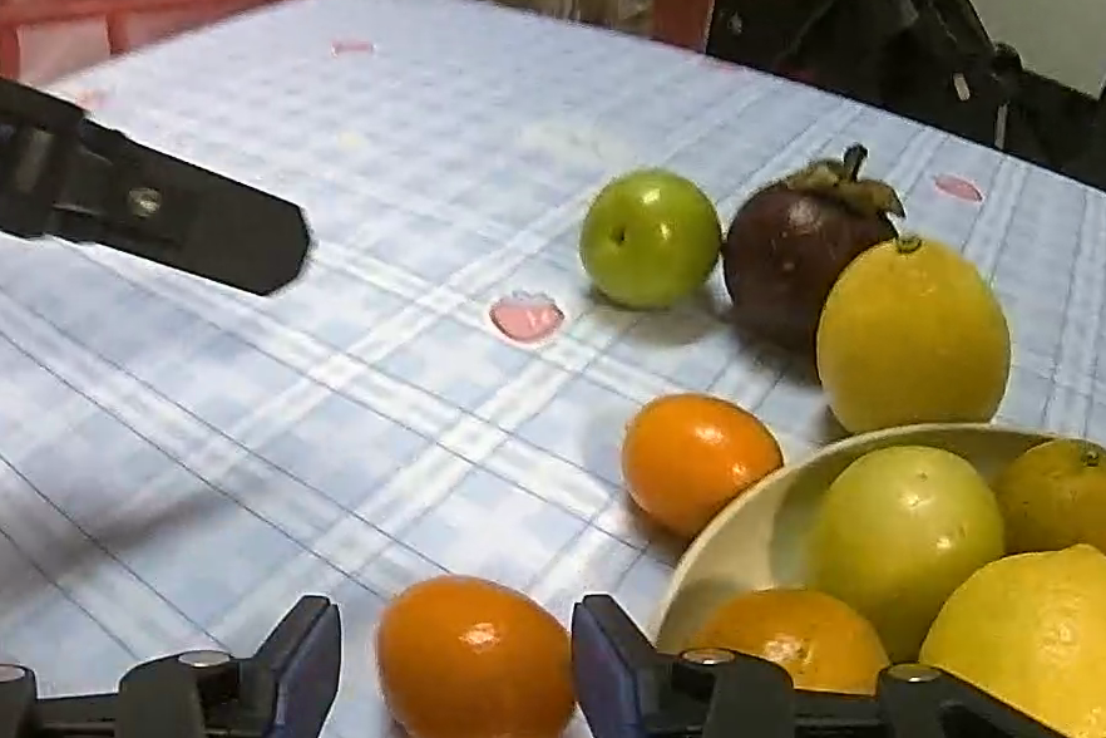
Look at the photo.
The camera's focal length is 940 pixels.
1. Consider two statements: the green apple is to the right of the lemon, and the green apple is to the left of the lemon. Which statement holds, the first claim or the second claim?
The second claim
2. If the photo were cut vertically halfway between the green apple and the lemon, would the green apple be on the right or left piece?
Left
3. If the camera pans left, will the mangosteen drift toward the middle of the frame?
No
